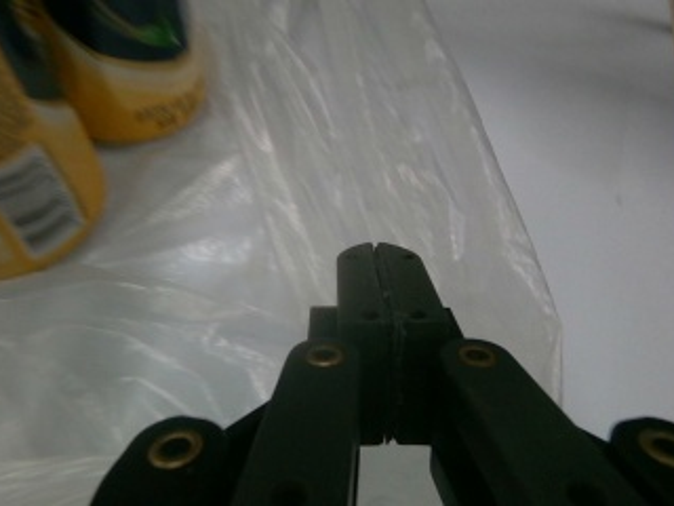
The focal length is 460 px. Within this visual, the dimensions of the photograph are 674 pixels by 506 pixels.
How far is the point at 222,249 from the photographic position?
0.147 m

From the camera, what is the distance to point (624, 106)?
23.0 centimetres

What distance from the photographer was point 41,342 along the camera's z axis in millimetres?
121

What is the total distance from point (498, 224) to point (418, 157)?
0.136 ft

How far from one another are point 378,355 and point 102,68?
11.9 cm

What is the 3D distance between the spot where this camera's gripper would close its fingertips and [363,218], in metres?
0.056

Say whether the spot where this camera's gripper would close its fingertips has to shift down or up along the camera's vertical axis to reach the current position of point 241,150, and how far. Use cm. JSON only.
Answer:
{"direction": "up", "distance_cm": 4.5}

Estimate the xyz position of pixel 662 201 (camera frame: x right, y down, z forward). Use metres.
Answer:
(0.140, -0.022, 0.198)

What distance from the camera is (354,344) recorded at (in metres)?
0.078

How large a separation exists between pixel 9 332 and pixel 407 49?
0.652 feet

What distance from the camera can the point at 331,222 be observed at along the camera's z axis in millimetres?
162

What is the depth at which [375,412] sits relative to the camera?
0.259 feet

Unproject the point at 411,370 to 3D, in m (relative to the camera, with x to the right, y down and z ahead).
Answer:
(0.013, 0.020, 0.078)

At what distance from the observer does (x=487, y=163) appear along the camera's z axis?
7.50 inches

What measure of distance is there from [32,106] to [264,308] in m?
0.079

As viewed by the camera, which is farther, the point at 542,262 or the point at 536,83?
the point at 536,83

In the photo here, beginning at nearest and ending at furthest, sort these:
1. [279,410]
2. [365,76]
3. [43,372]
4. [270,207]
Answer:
[279,410]
[43,372]
[270,207]
[365,76]

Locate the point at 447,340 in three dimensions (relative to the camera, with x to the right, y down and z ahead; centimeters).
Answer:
(1.9, 1.5, 7.8)

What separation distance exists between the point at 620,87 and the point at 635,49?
44 mm

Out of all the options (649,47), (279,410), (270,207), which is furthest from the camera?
(649,47)

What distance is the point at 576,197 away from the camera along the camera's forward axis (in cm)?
18.9

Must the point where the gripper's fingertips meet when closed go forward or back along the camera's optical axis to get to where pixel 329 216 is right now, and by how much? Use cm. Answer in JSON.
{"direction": "forward", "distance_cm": 5.0}

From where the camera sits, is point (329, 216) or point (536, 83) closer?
point (329, 216)

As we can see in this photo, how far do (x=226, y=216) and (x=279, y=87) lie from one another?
0.069 meters

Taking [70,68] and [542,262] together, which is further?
[542,262]

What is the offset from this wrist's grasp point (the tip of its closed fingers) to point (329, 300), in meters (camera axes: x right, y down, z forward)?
(-0.010, 0.007, 0.023)

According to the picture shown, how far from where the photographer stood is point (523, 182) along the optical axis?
18.8cm
